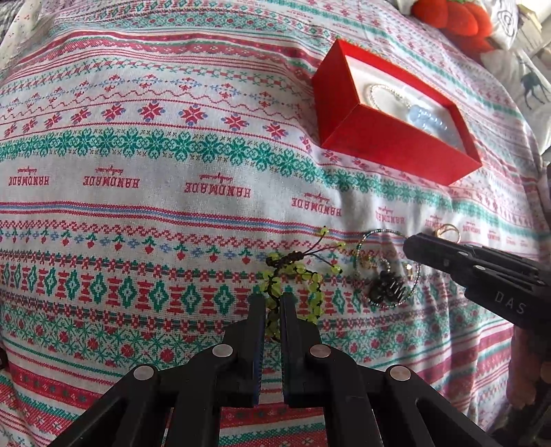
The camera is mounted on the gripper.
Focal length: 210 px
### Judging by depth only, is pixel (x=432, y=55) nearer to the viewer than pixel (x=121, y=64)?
no

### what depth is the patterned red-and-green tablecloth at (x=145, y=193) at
14.0 centimetres

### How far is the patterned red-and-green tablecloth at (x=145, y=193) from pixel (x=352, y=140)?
15.9 centimetres

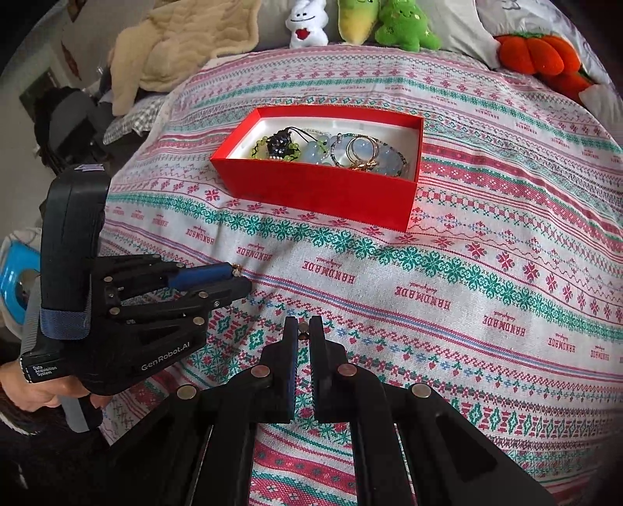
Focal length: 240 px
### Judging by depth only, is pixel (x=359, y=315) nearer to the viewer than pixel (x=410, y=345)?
no

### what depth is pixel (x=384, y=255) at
16.5 centimetres

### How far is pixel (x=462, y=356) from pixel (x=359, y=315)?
8.0 centimetres

